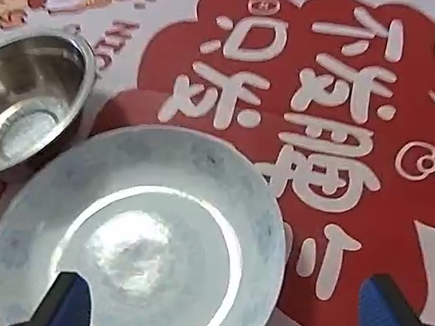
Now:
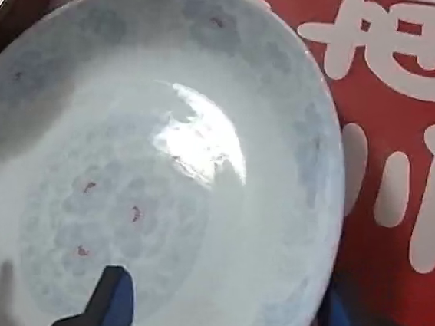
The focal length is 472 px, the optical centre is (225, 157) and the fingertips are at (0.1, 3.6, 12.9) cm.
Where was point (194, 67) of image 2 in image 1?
[194, 182]
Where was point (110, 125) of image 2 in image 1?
[137, 214]
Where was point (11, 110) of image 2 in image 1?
[63, 198]
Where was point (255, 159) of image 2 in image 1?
[231, 237]
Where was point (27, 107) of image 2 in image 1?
[75, 197]
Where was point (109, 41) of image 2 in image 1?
[137, 160]
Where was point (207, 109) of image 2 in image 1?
[202, 208]
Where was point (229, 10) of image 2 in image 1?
[219, 153]
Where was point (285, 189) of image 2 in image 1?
[249, 256]
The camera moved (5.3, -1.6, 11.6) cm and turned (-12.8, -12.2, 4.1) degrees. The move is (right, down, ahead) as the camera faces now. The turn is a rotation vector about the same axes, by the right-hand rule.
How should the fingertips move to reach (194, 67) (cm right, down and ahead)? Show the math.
Match in image 1: (194, 182)
Lens distortion: small
Corrected for the turn = (194, 182) rotated by (12.8, 12.2, -4.1) degrees = (294, 74)
Parallax in x = 294 - 194 = 100 px
Pixels from centre = 294 - 225 = 69 px
Depth = (focal length * move right - pixels from centre * move ahead) / parallax = (472 * 5.3 - 69 * 11.6) / 100 = (2501.6 - 800.4) / 100 = 1701.2 / 100 = 17.0 cm
Right of the camera = (x - centre x) * depth / focal length = (194 - 225) * 17.0 / 472 = -1.1 cm
Down from the camera = (y - centre y) * depth / focal length = (67 - 157) * 17.0 / 472 = -3.2 cm
Offset = (right, down, depth) - fingertips = (-1.1, -3.2, 17.0) - (0.1, 3.6, 12.9) = (-1.2, -6.8, 4.1) cm
Would closing now pinch that exact spot? no
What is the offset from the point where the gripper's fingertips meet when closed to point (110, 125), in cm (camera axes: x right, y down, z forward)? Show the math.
Match in image 1: (137, 214)
Lens distortion: small
Corrected for the turn = (137, 214) rotated by (12.8, 12.2, -4.1) degrees = (239, 110)
Parallax in x = 239 - 110 = 129 px
Pixels from centre = 239 - 225 = 14 px
Depth = (focal length * move right - pixels from centre * move ahead) / parallax = (472 * 5.3 - 14 * 11.6) / 129 = (2501.6 - 162.4) / 129 = 2339.2 / 129 = 18.1 cm
Right of the camera = (x - centre x) * depth / focal length = (110 - 225) * 18.1 / 472 = -4.4 cm
Down from the camera = (y - centre y) * depth / focal length = (125 - 157) * 18.1 / 472 = -1.2 cm
Offset = (right, down, depth) - fingertips = (-4.4, -1.2, 18.1) - (0.1, 3.6, 12.9) = (-4.5, -4.8, 5.2) cm
Would closing now pinch that exact spot? no
